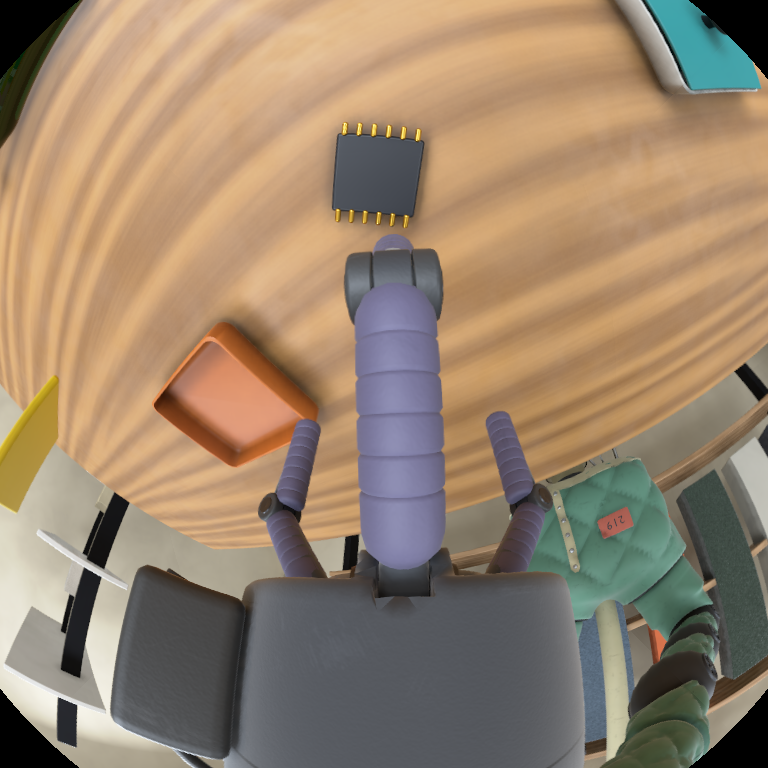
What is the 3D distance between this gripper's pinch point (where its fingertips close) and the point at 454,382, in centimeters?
10.1

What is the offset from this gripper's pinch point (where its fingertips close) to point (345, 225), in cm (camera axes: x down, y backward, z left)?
(-8.7, -1.6, 2.9)

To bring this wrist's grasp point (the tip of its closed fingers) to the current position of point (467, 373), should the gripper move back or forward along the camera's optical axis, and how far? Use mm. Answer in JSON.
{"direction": "forward", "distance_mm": 84}

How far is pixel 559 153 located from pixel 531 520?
0.188 meters

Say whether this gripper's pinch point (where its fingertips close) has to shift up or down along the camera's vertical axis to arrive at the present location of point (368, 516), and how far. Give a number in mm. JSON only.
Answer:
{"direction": "down", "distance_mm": 21}

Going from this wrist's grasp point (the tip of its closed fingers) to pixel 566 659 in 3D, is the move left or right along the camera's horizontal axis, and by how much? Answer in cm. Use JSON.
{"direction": "right", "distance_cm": 2.3}

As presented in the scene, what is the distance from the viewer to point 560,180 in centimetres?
12.0

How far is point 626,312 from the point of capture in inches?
6.74

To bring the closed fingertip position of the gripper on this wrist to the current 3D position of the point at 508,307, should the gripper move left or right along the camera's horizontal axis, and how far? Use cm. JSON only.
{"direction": "right", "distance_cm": 7.5}

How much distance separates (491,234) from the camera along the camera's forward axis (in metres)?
0.148

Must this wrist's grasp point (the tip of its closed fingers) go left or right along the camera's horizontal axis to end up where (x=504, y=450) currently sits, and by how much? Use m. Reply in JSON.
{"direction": "right", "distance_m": 0.048}

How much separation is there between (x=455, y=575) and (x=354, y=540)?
1.853 meters

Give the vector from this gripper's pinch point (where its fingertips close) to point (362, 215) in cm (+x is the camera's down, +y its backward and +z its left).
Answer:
(-8.6, -0.4, 1.9)

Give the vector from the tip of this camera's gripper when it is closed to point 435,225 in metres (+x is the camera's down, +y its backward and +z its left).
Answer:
(-0.087, -0.014, -0.021)

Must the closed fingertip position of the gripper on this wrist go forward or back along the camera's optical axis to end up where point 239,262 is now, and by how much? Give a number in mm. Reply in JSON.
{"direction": "forward", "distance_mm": 28}

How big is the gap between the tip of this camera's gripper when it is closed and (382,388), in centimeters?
9.2

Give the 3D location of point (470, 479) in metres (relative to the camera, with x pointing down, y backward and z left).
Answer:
(0.110, -0.318, -0.100)

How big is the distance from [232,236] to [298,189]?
0.051 metres

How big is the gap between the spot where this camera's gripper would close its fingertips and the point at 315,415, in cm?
11.6

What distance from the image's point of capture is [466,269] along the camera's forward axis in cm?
16.4
